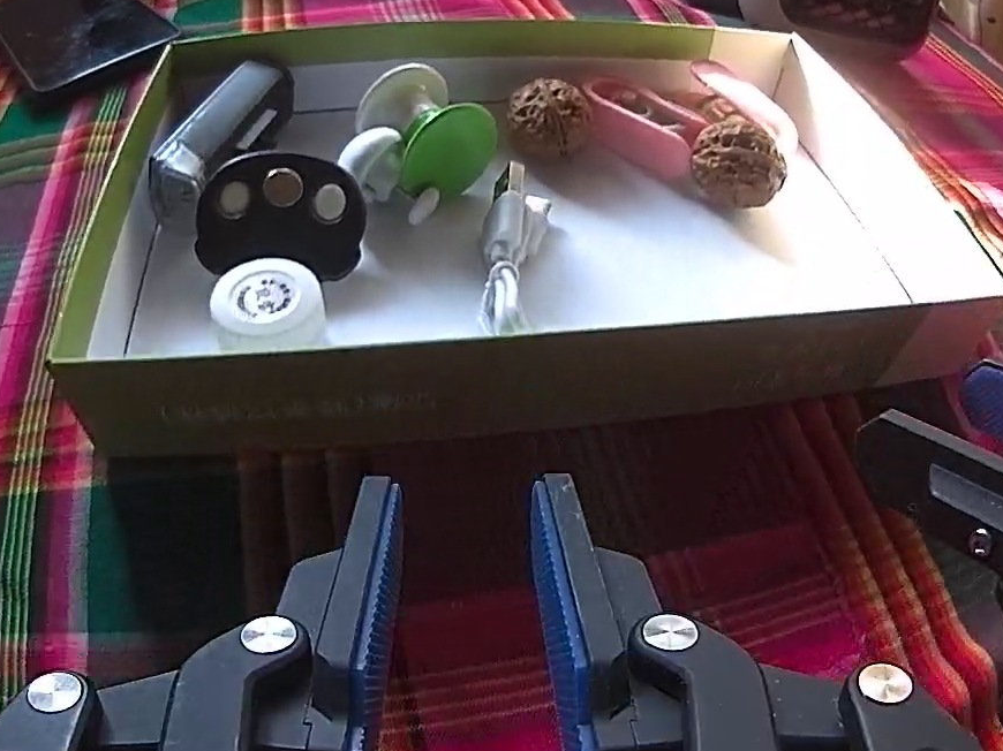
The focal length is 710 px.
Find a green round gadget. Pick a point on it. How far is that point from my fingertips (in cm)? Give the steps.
Where the fingertips would meet: at (462, 503), depth ≈ 13.1 cm
Green round gadget: at (449, 144), depth ≈ 20.3 cm
Ahead = object depth − fingertip depth = 20.3 − 13.1 = 7.2 cm
Right of the fingertips ≈ -0.4 cm
Down from the fingertips ≈ -8.5 cm
Total distance = √(ahead² + right² + down²) = √(7.2² + (-0.4)² + (-8.5)²) = 11.1 cm
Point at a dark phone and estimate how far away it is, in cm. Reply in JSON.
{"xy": [70, 35], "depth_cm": 28.9}
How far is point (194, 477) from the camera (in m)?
0.153
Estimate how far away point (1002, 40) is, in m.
0.417
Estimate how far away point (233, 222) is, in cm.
18.4
